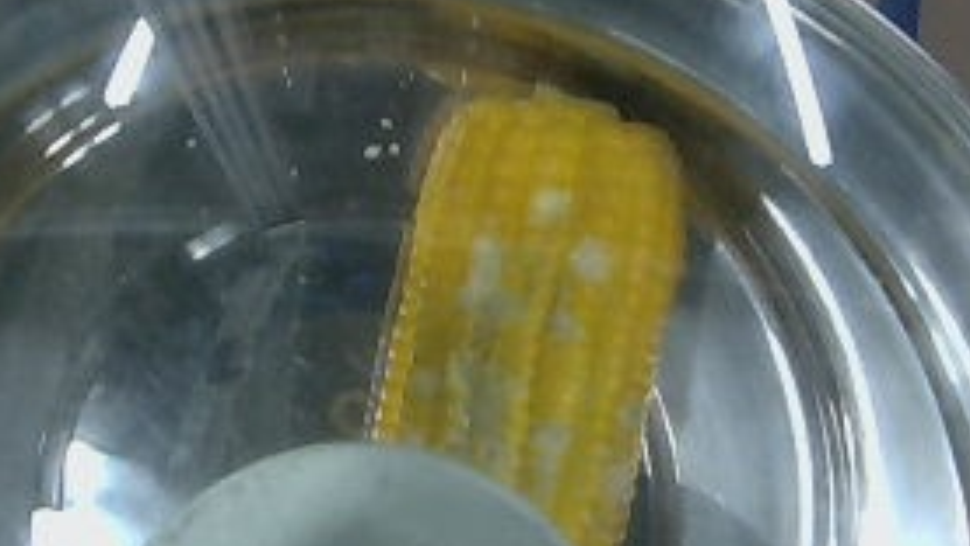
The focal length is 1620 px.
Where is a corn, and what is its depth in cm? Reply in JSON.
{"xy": [544, 257], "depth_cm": 28.7}
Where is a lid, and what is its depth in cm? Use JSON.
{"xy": [47, 267], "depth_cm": 32.0}
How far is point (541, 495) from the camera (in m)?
0.286
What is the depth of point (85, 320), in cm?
33.2
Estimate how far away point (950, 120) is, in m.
0.253
